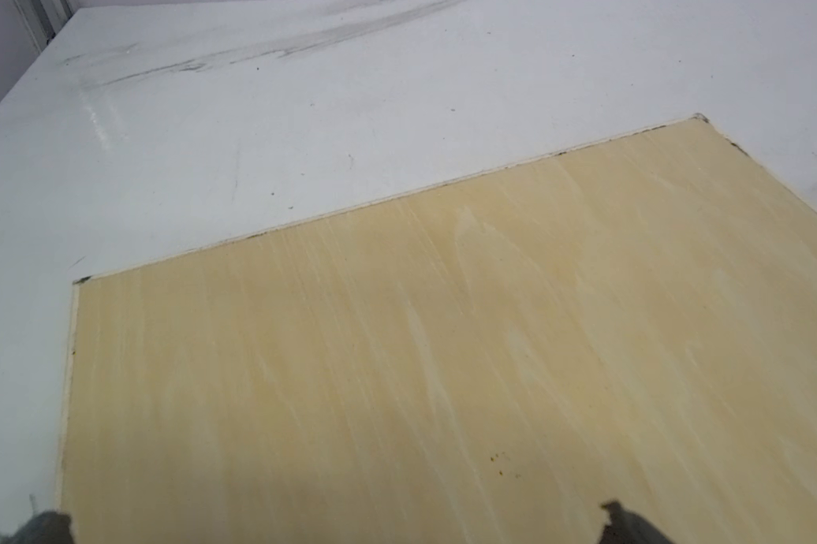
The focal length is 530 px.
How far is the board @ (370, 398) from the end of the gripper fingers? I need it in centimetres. 9.0 centimetres
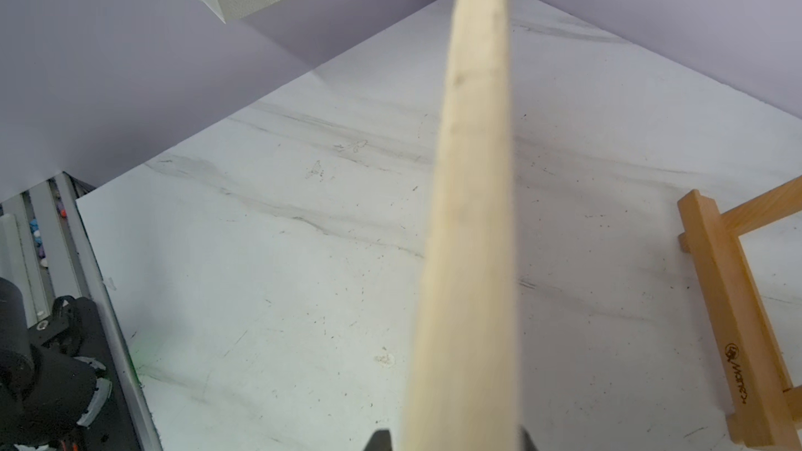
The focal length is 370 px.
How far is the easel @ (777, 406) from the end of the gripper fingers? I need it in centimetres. 27.3 centimetres
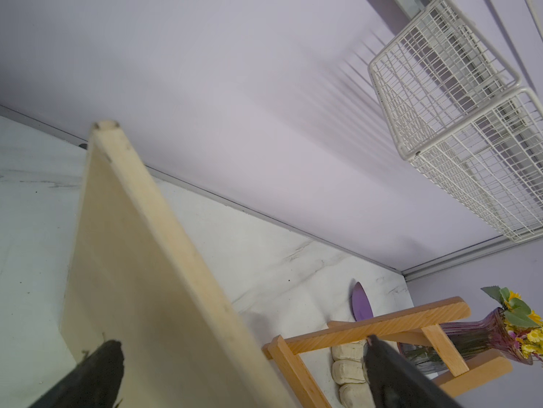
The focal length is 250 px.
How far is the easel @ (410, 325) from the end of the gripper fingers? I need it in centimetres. 30.6 centimetres
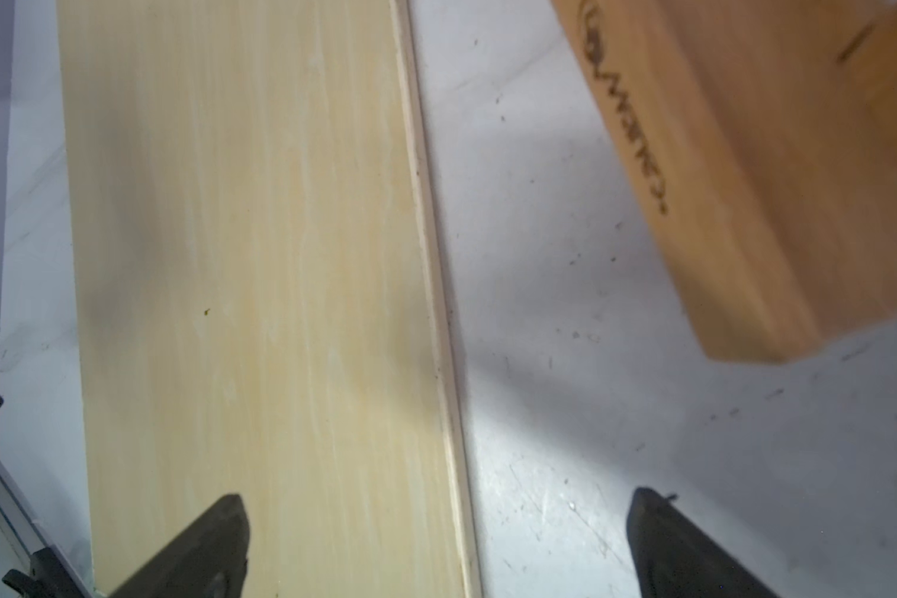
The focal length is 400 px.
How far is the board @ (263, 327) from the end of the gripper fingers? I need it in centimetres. 13.1 centimetres
